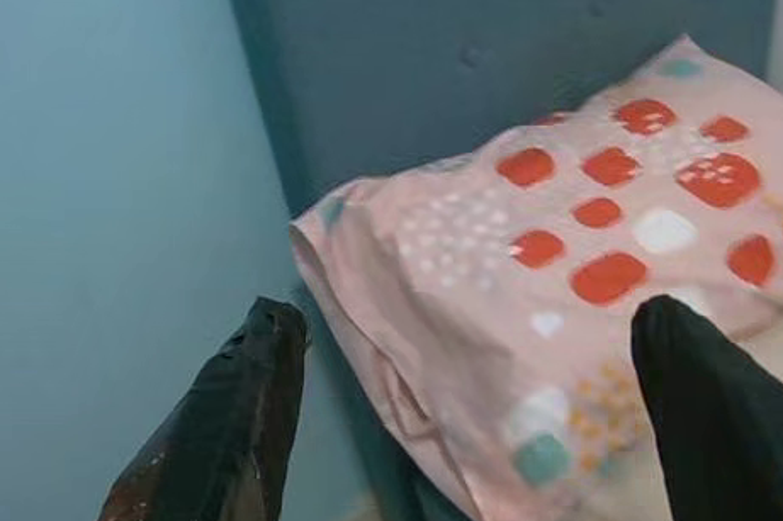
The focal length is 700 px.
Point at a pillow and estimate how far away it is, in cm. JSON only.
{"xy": [595, 263], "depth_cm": 64.6}
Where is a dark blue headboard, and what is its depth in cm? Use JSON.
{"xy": [493, 7], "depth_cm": 76.4}
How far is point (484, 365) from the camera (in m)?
0.627
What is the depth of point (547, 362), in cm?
60.5
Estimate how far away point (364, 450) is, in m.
0.971
